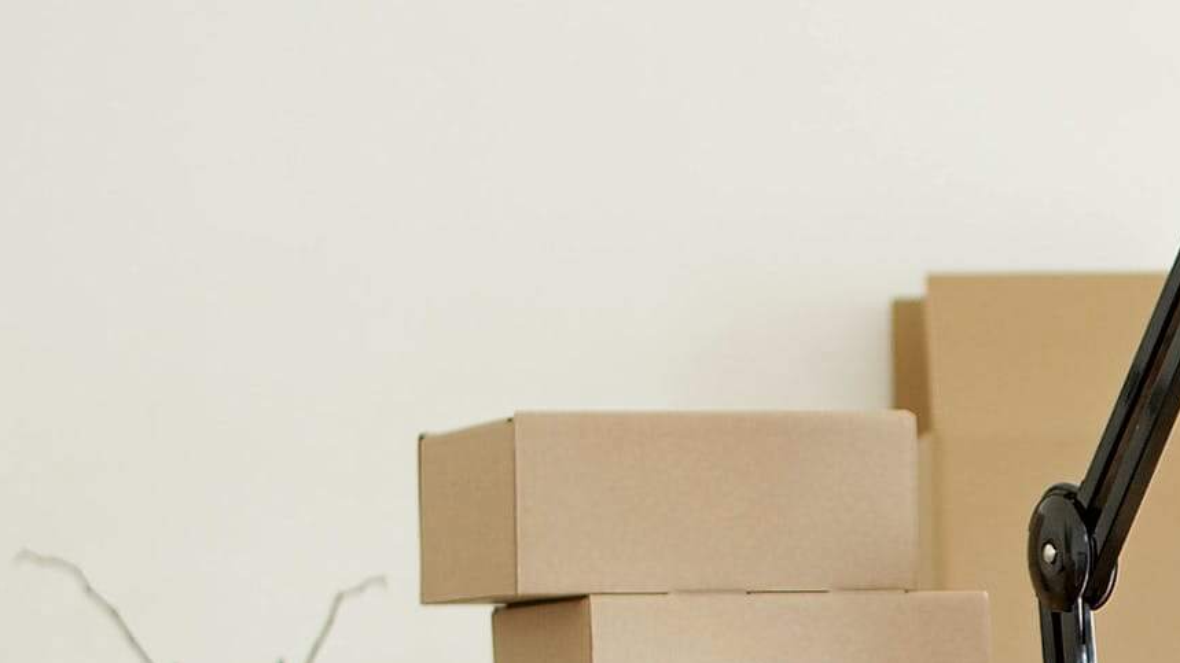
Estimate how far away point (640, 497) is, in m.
3.643
